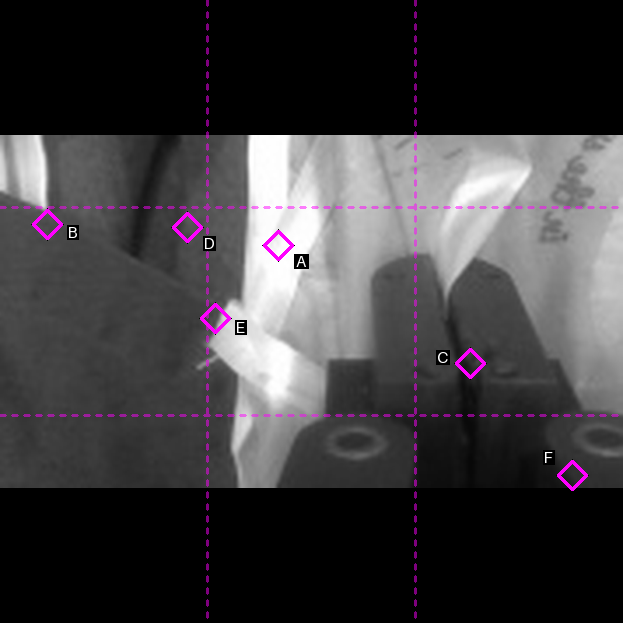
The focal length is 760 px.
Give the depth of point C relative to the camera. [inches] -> 3.2
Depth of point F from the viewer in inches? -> 2.5
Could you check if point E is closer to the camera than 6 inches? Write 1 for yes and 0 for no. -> 0
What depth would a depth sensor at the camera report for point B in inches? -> 7.8
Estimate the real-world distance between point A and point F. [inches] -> 2.2
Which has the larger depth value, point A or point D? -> point D
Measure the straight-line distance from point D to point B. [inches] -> 1.4
